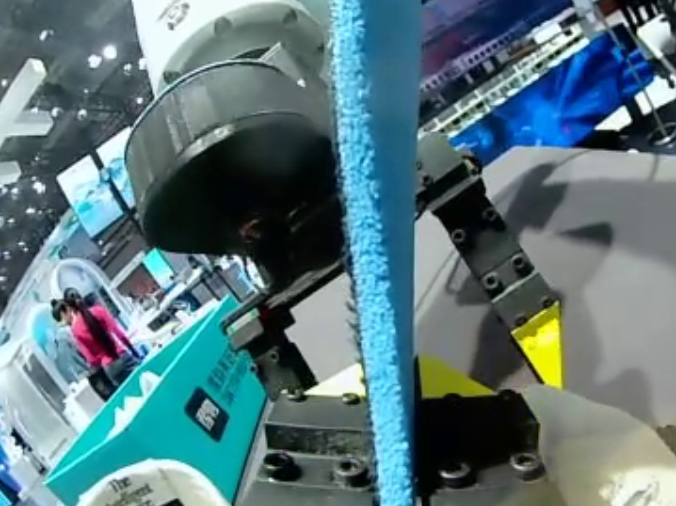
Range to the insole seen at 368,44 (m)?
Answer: I'd say 0.043 m.
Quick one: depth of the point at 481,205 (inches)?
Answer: 5.4 in, roughly.
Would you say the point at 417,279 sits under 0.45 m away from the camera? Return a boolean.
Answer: False
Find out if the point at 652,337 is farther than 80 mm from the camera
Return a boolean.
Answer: True
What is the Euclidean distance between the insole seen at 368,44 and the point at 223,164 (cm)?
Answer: Roughly 6.9 cm.
